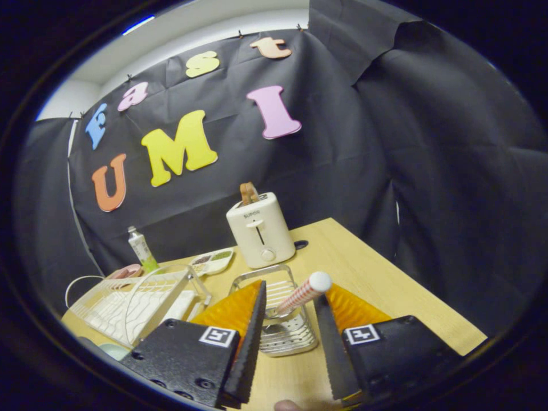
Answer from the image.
Estimate depth: the small tray at column 212, row 261. Round it. Tell me briefly. Close to 49 cm.
Please tell me whether pixel column 382, row 137 or the wooden table at column 376, row 274 is farther from the camera. Answer in a sentence. Pixel column 382, row 137 is further away.
Pixel column 299, row 194 — depth? Round it. Answer in a sentence. It's roughly 68 cm from the lens.
Distance of the tube at column 141, row 249 from camera < 20 cm? (Y/N) N
What's the camera's distance to pixel column 156, row 207? Round it. Tell me briefly. 67 cm, roughly.
how much further is pixel column 354, row 225 than pixel column 382, row 262 from the cam
Round it. Tell me briefly. About 44 cm further away.
Find the depth of pixel column 217, row 183. Round it. Tell me briefly. About 67 cm.
Report the depth value at pixel column 355, row 173. Round it. Tell me briefly. About 67 cm from the camera.
